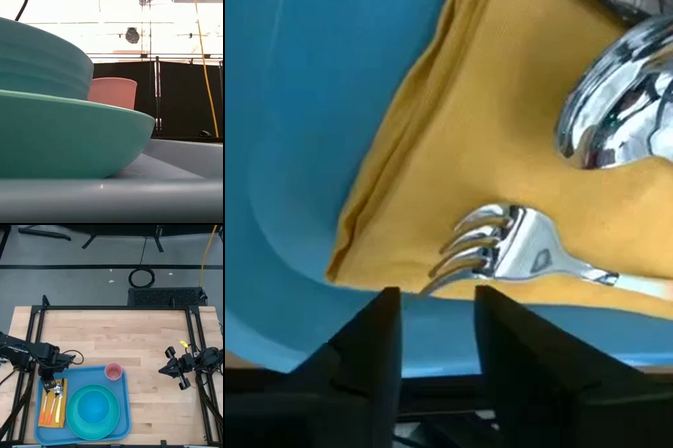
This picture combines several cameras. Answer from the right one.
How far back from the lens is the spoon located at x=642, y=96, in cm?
9.8 cm
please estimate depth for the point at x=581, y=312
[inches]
6.8 in
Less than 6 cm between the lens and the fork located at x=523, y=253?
No
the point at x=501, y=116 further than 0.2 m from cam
No
